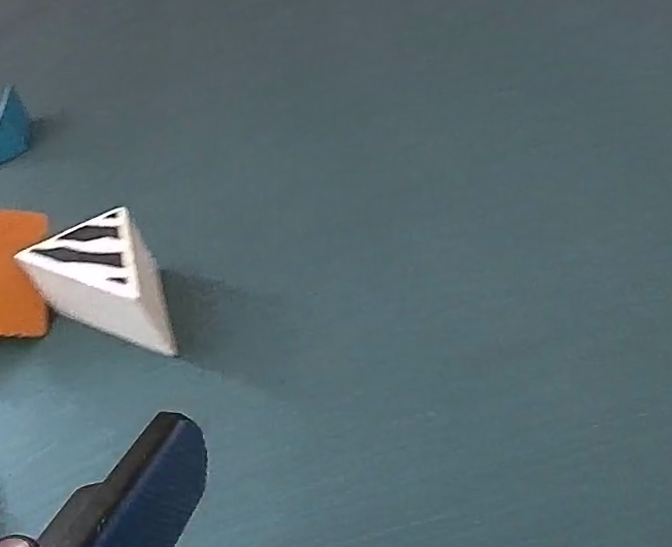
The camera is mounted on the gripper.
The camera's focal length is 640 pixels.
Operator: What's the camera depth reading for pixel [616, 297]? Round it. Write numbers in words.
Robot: seventeen centimetres
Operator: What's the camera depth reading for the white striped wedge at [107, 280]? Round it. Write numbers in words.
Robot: eighteen centimetres
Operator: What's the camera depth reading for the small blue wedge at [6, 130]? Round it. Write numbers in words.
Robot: twenty-eight centimetres
